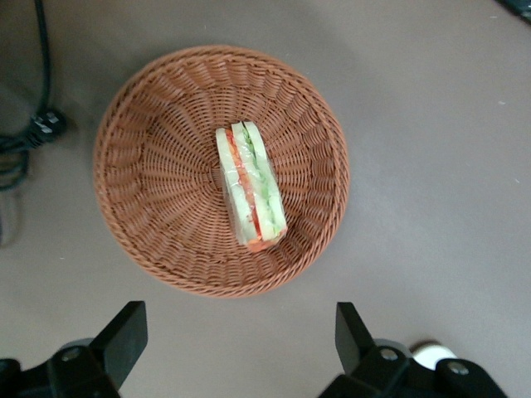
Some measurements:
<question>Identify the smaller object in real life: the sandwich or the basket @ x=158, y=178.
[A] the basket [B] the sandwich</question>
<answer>[B] the sandwich</answer>
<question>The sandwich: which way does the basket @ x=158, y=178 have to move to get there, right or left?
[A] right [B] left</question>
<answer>[A] right</answer>
